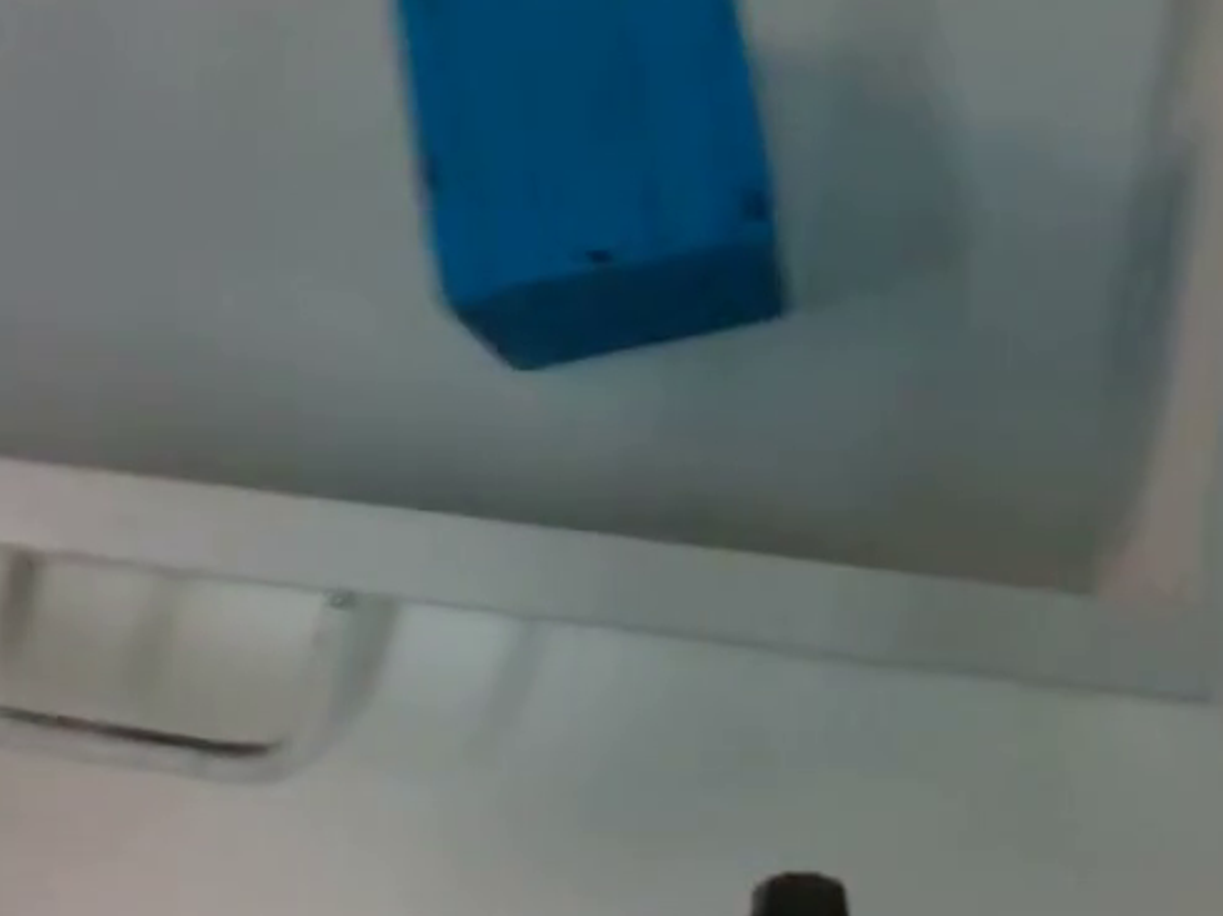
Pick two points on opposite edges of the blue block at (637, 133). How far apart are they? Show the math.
Physical size ≈ 5.2 cm
Edge pixels: (422, 173), (757, 111)
Size in pixels = √((757 − 422)² + (173 − 111)²) = 341 px
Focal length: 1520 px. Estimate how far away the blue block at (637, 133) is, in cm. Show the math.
Depth = focal length × physical size / size in pixels = 1520 × 5.2 / 341 = 23.2 cm
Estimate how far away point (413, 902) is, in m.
0.261
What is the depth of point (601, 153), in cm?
23.2
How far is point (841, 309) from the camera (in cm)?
28.1
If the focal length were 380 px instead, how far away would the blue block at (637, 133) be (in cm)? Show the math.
Depth = focal length × physical size / size in pixels = 380 × 5.2 / 341 = 5.8 cm
